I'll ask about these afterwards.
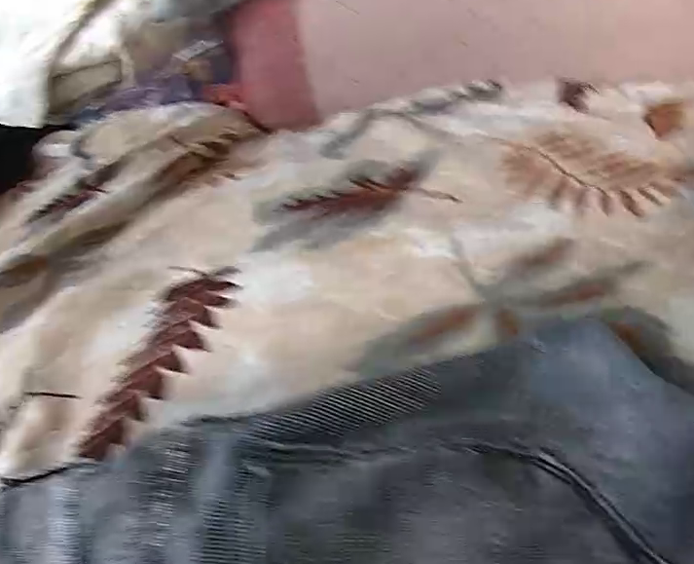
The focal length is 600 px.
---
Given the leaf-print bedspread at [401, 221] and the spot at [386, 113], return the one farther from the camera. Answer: the spot at [386, 113]
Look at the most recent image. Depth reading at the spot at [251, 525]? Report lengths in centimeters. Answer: 17.3 cm
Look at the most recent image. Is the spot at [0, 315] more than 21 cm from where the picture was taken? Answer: yes
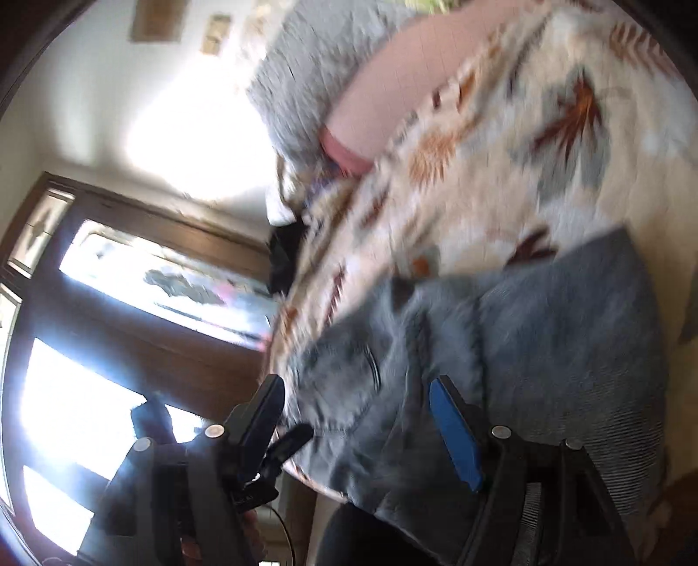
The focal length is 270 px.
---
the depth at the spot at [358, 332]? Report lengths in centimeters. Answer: 30.2 cm
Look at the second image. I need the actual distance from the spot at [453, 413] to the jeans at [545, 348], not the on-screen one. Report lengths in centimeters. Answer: 7.2 cm
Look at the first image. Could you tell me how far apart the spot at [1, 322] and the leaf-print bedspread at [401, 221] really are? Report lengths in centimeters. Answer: 33.6 cm
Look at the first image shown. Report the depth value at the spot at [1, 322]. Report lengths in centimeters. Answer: 44.7 cm
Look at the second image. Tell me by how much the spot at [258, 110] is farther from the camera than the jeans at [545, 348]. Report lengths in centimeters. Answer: 53.8 cm
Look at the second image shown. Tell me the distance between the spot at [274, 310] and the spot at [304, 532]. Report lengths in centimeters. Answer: 138.2 cm
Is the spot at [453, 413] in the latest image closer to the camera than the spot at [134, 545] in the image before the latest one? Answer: yes
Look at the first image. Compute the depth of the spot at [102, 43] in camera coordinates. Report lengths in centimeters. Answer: 65.6 cm
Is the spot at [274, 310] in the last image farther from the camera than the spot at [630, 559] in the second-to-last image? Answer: yes
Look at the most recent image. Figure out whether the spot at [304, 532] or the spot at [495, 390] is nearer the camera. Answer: the spot at [495, 390]
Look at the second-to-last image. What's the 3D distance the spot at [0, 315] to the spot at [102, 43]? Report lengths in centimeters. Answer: 37.2 cm
